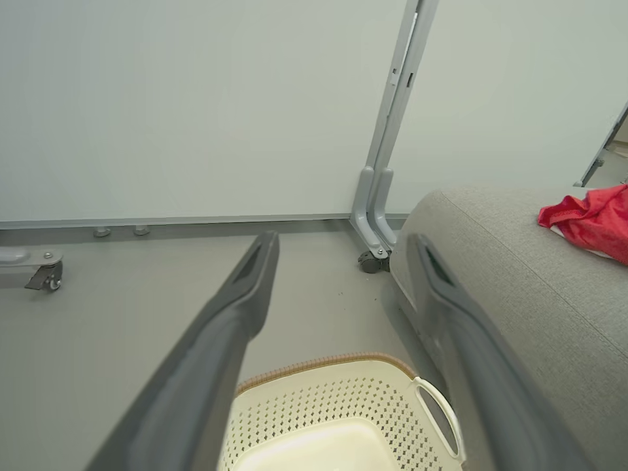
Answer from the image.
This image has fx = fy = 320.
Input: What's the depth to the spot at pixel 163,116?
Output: 67.7 cm.
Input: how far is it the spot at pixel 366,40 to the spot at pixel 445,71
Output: 24.9 cm.
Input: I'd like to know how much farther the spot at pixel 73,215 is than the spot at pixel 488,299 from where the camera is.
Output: 27.5 cm.
